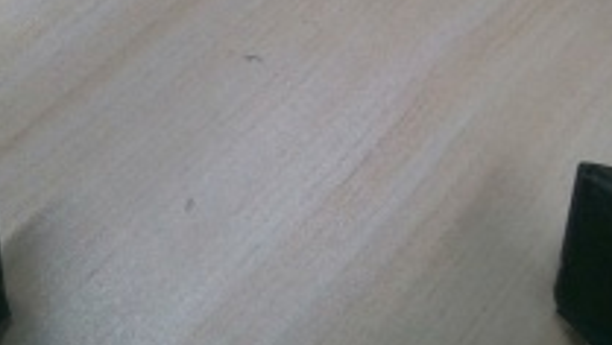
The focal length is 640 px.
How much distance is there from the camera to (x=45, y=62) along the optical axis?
0.116 m

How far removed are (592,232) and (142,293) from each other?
0.215 ft

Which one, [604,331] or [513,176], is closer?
[604,331]

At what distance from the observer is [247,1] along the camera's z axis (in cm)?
12.9

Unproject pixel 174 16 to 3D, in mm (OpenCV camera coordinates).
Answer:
(-27, -32, 125)

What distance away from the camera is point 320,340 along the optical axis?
0.102 m

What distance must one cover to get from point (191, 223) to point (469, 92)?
0.194 ft

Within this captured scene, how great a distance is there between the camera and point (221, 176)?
11.1 centimetres

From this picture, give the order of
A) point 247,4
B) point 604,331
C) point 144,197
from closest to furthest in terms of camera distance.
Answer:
point 604,331
point 144,197
point 247,4

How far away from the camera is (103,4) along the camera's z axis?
0.124m

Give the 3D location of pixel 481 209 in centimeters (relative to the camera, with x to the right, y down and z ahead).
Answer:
(3.0, 0.6, 11.6)

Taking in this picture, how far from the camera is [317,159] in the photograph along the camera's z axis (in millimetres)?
116

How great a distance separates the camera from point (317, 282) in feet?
0.347

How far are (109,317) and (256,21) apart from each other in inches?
2.52

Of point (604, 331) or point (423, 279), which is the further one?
point (423, 279)

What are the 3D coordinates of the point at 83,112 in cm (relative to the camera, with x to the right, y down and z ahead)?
(-4.1, -1.1, 11.3)

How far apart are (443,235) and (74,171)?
65 millimetres

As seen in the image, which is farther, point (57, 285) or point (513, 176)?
point (513, 176)

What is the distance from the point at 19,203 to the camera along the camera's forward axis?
0.104m

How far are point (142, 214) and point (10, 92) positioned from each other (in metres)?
0.036

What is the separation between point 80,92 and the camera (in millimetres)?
115

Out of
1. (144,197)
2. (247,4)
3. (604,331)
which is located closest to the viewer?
(604,331)
